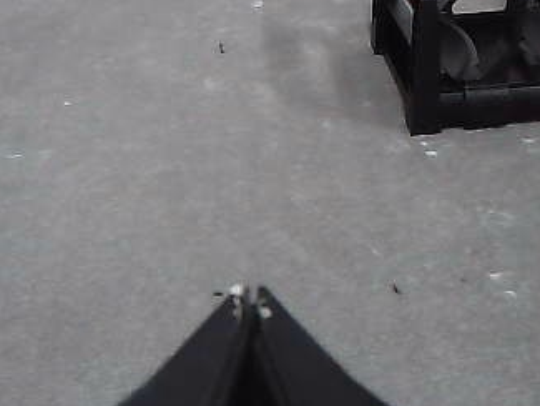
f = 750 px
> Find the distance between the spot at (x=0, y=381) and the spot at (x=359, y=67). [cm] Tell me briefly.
Roughly 29 centimeters in a straight line.
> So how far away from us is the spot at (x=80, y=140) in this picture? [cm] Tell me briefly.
The depth is 41 centimeters.
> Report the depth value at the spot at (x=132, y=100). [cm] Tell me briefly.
Maybe 45 centimeters.
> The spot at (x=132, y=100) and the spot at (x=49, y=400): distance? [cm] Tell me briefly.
I get 22 centimeters.
